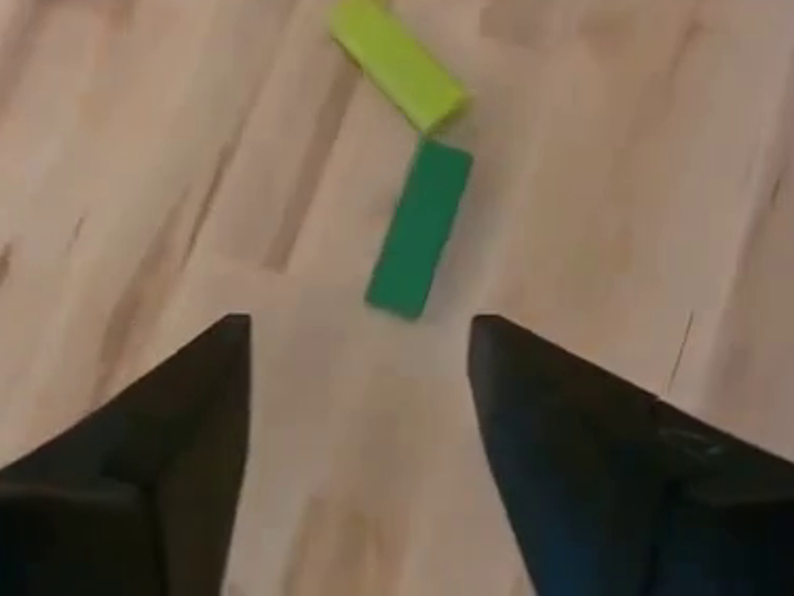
| offset to the yellow-green bar @ (400, 56), gripper frame (meters; count right and up and forward as positive) | [0.033, 0.020, 0.219] |
| sideways offset of the green bar @ (421, 227) from fingertips (meters; count right as positive) | 0.040 |
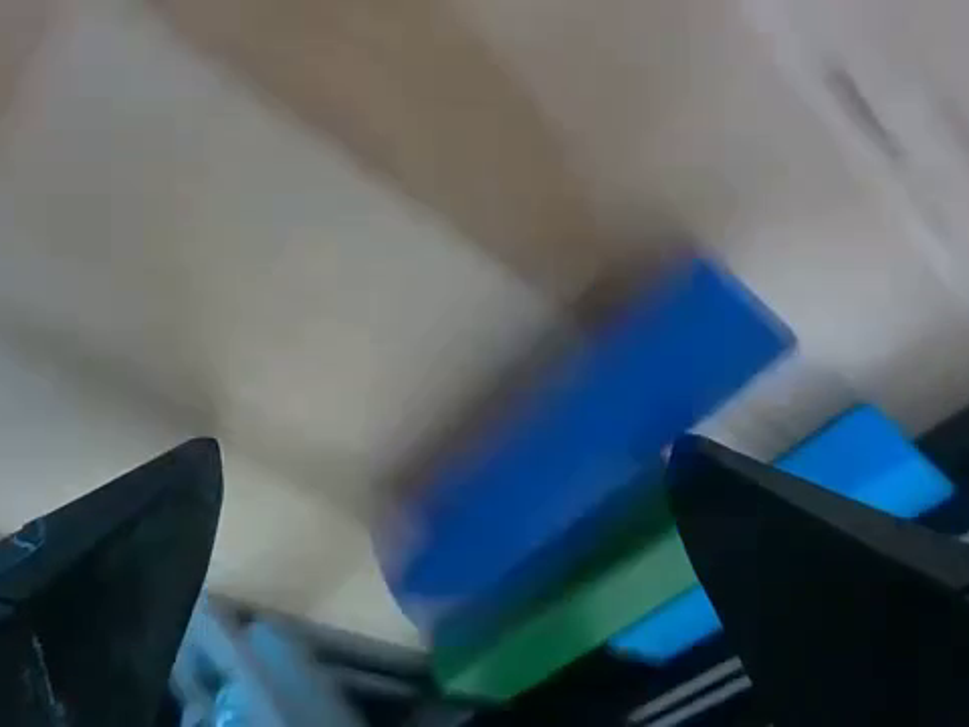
| sideways offset of the blue block @ (584, 455) from fingertips (meters; count right as positive) | 0.023 |
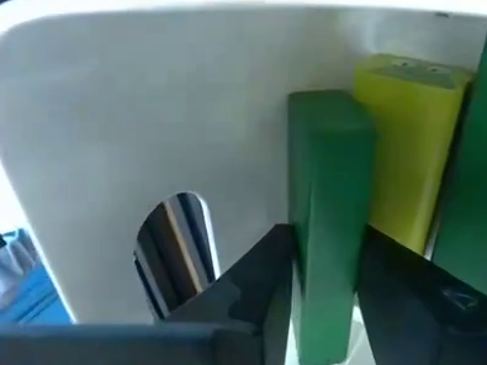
| sideways offset of the upright block @ (324, 234) from fingertips (meters; use signs: + is right) | -0.002 |
